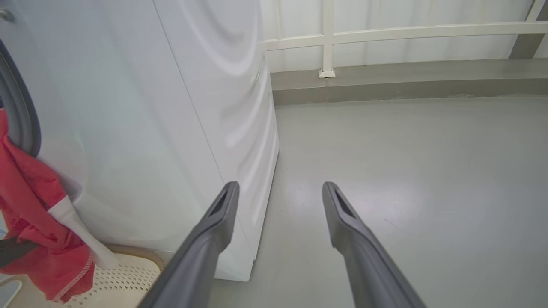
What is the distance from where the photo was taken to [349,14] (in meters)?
0.90

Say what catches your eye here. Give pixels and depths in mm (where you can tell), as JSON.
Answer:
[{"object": "low kerb", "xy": [385, 81], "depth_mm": 863}, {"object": "grey gasket", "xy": [21, 115]}, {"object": "clothes", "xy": [39, 222], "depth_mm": 240}]

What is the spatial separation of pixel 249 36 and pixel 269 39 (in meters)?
0.64

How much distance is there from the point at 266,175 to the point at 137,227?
0.961 feet

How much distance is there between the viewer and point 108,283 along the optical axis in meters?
0.41

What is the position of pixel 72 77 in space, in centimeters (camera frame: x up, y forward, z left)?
(7.0, 15.3, 14.9)

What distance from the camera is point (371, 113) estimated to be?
820 millimetres

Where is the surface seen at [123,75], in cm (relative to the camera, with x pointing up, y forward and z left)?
(6.8, 14.6, 10.4)

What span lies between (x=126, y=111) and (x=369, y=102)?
924 mm

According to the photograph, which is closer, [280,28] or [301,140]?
[301,140]

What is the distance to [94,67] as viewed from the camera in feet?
0.47

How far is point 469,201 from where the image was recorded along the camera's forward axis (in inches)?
18.49

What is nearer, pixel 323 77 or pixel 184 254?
pixel 184 254

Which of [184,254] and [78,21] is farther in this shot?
[78,21]

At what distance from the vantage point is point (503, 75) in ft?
2.56

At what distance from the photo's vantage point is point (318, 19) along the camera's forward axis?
35.27 inches

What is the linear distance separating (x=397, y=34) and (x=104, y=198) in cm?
112.2

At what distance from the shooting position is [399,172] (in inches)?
22.40
